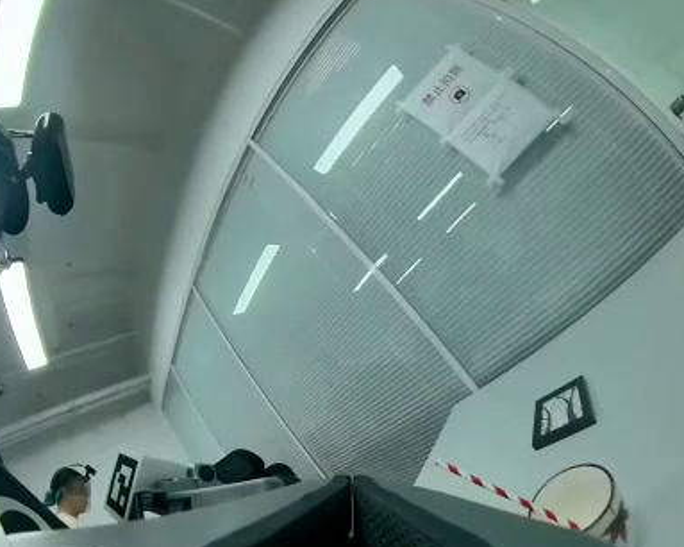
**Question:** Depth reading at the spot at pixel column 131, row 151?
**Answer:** 1.89 m

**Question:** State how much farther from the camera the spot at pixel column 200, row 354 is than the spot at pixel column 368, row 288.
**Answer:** 0.85 m

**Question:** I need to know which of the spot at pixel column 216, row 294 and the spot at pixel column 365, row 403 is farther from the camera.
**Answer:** the spot at pixel column 216, row 294

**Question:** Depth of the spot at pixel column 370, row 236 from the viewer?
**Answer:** 1.12 m

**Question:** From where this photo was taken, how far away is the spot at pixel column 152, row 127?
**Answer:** 1.88 m

